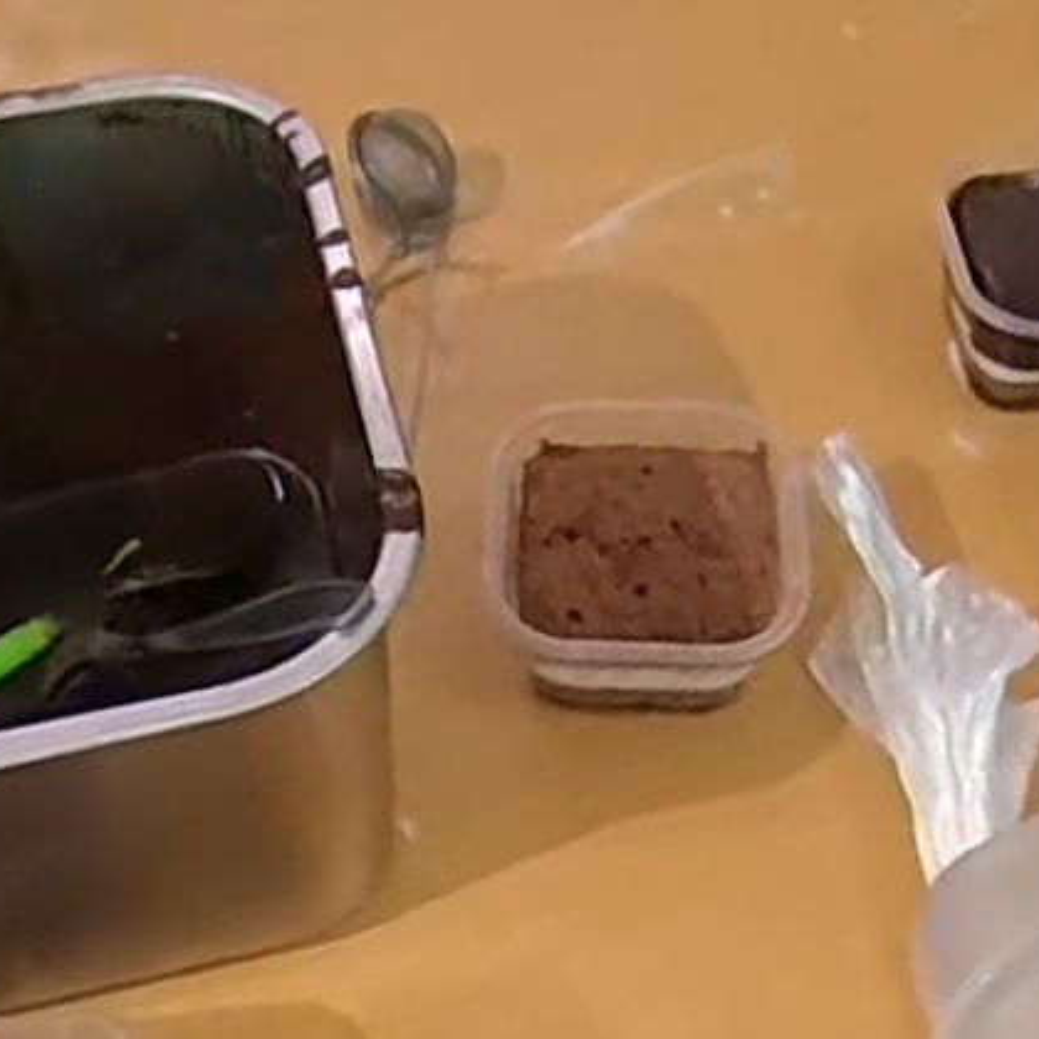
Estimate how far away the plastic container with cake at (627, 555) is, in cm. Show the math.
Edge pixels: (482, 561), (809, 561)
Real size ≈ 8.4 cm
Apparent size = 809 - 482 = 327 px
Focal length ≈ 1550 px
Distance from the camera = focal length * real size / apparent size = 1550 * 8.4 / 327 = 39.8 cm
